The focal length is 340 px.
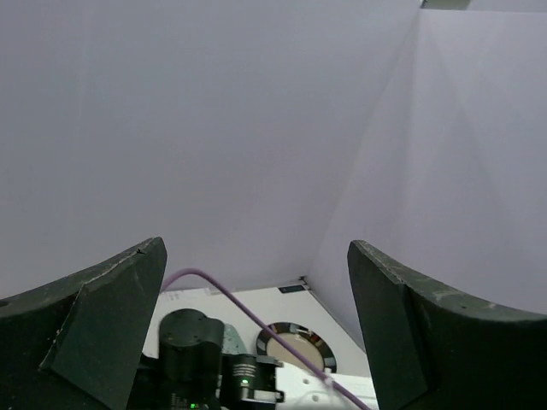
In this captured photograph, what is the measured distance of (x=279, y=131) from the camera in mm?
916

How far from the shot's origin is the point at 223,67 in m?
0.76

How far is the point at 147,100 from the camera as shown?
0.71 metres

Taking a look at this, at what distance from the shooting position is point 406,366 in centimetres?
8.5

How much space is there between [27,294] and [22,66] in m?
0.68

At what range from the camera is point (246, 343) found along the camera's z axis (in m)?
0.90

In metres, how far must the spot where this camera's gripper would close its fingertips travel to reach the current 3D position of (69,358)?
0.08

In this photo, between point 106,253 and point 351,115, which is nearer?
point 106,253

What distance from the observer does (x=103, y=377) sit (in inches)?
3.76

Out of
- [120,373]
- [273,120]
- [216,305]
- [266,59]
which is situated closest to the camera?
[120,373]

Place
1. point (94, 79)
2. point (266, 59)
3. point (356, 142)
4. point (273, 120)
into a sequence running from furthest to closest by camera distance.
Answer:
point (356, 142) → point (273, 120) → point (266, 59) → point (94, 79)

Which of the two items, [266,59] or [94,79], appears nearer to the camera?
[94,79]

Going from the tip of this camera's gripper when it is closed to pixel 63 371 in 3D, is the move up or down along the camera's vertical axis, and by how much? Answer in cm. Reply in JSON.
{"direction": "down", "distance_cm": 2.1}

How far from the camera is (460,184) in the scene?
2.767ft

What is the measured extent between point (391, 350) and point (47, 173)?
2.539 feet

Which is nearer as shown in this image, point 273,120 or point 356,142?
point 273,120

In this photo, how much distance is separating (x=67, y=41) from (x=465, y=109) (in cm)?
89.1

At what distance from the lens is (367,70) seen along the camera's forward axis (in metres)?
0.96

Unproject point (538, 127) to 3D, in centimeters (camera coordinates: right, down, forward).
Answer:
(58.0, -17.3, 71.0)

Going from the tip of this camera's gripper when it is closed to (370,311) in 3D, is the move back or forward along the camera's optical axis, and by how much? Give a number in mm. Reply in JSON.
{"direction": "back", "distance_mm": 34}

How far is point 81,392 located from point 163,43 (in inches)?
28.17

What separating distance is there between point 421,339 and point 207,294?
3.320 ft

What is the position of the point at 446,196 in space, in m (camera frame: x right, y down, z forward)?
(0.470, -0.032, 0.872)

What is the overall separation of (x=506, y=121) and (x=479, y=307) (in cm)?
87.9

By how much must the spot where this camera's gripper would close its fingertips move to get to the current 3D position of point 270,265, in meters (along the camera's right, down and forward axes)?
(0.018, 0.182, 1.024)

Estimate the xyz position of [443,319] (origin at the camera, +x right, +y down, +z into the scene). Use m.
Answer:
(0.036, 0.022, 0.068)

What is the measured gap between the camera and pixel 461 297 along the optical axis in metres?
0.08
